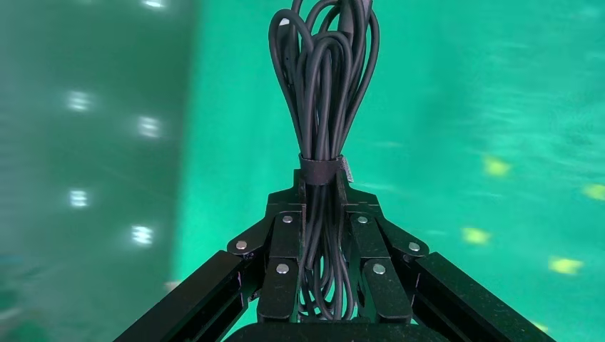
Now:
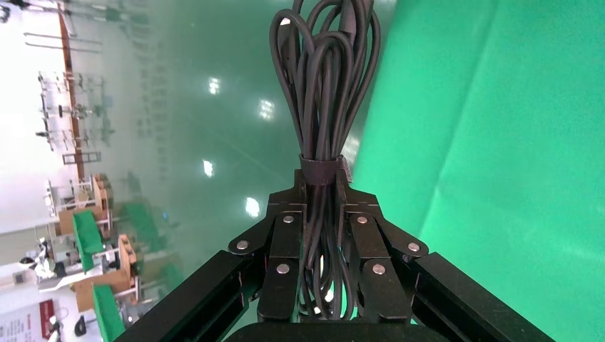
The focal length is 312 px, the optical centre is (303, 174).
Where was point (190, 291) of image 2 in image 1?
on the gripper
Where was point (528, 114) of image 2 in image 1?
hidden
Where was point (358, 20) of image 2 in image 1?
moved
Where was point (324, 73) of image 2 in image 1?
moved
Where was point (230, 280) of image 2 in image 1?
on the gripper
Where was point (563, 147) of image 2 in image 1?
hidden
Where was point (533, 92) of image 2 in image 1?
hidden
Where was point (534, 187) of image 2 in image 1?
hidden
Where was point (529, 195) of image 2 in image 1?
hidden
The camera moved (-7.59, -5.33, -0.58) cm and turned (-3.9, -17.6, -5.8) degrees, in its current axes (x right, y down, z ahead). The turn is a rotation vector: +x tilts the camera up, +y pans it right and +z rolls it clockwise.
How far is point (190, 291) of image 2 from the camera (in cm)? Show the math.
Match in image 1: it moves with the camera, so can't triangulate
Depth by eye: about 8.8 cm
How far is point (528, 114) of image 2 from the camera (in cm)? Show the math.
Match in image 1: hidden, so can't triangulate
Depth by eye: about 24.9 cm
